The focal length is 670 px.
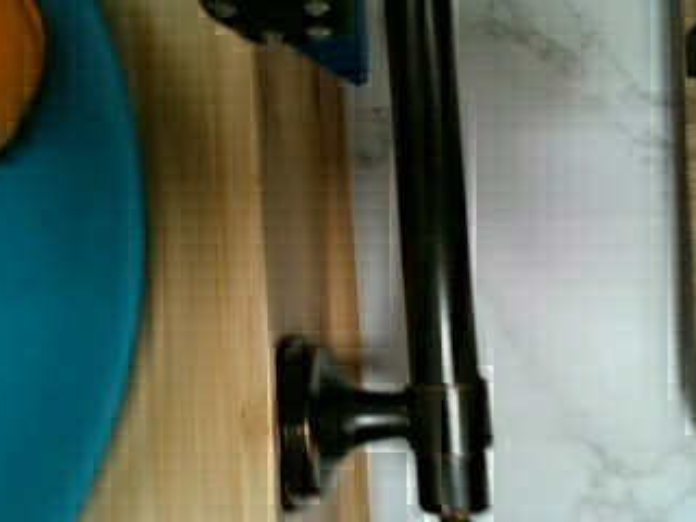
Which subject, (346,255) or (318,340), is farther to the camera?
(346,255)

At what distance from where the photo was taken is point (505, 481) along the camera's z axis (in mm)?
275

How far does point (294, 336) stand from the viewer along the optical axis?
0.664 ft

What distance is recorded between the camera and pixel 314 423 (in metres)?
0.185

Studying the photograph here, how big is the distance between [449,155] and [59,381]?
4.69 inches

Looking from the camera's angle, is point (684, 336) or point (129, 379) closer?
point (129, 379)

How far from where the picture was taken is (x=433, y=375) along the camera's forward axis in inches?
7.56

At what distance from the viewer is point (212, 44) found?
16.8 centimetres

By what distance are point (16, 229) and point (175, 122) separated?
0.151 feet

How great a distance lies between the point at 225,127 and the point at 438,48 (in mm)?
74

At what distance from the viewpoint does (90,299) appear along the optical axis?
15.6 centimetres

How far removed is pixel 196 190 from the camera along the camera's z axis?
166 millimetres

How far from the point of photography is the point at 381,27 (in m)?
0.292

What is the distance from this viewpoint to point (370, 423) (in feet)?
0.636

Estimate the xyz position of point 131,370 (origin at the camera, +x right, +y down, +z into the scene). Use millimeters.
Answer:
(-52, 26, 166)

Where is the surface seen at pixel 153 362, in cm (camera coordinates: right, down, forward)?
(-4.7, 2.4, 16.5)

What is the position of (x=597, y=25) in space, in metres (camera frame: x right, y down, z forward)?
(0.104, -0.099, 0.275)

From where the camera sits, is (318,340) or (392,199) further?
(392,199)

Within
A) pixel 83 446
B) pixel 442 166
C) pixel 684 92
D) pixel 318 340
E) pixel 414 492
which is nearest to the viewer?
pixel 83 446

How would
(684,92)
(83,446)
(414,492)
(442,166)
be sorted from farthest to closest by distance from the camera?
(414,492) → (684,92) → (442,166) → (83,446)

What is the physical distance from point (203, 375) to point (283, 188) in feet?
0.224

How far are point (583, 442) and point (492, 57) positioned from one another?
0.542ft

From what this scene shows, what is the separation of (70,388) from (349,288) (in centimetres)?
13.9
